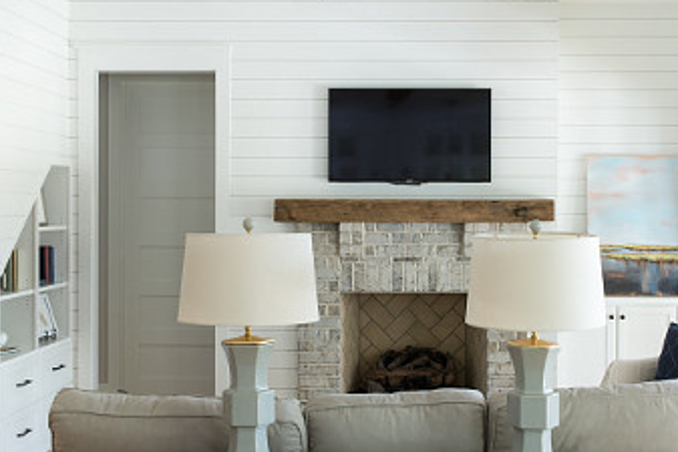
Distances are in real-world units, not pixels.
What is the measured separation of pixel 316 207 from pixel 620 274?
217 cm

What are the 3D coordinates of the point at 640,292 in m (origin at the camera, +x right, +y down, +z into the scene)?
(2.05, 0.45, 6.82)

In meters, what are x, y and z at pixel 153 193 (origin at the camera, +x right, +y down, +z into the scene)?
(-1.30, -0.23, 7.30)

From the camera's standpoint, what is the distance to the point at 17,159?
19.1 feet

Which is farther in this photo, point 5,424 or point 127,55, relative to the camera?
point 127,55

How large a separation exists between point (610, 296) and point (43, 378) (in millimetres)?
3655

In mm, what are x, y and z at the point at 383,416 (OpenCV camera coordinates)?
(128, 547, 2908)

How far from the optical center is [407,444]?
9.49ft

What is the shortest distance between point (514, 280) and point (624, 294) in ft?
14.5

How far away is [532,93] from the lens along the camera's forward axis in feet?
21.1

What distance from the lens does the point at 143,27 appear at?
660 centimetres

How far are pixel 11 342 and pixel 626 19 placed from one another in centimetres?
451

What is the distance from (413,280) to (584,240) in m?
3.67

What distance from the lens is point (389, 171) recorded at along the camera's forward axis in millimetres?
6469

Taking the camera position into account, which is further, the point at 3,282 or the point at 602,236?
the point at 602,236

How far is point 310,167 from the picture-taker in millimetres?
6552

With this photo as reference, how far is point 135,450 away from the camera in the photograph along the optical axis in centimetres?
286

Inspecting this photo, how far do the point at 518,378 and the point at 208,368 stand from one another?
475cm

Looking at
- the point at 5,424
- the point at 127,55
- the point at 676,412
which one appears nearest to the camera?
the point at 676,412

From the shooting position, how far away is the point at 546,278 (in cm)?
263

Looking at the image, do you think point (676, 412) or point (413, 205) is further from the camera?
point (413, 205)

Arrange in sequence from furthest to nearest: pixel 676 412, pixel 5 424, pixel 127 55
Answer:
pixel 127 55 > pixel 5 424 > pixel 676 412

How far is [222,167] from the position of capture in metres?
6.56
